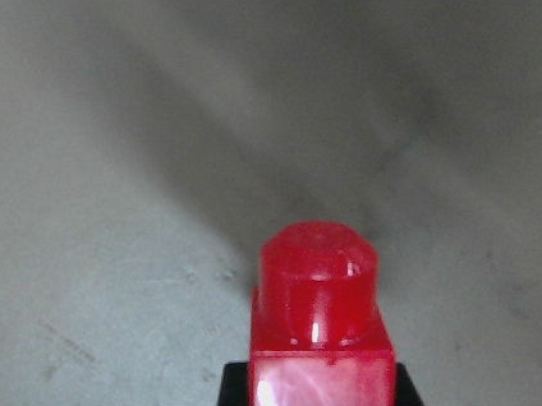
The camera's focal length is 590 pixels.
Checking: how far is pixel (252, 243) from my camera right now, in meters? 0.173 m
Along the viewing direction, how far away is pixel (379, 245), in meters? 0.177 m
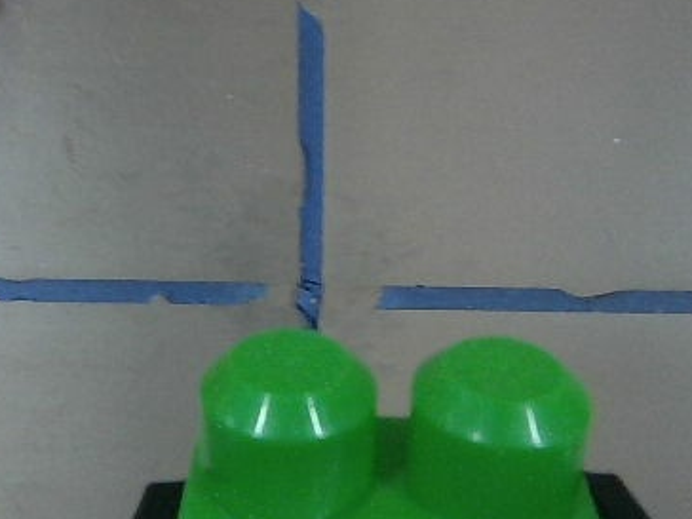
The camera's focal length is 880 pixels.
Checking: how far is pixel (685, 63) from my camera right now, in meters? 0.333 m
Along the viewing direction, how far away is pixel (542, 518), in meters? 0.128 m
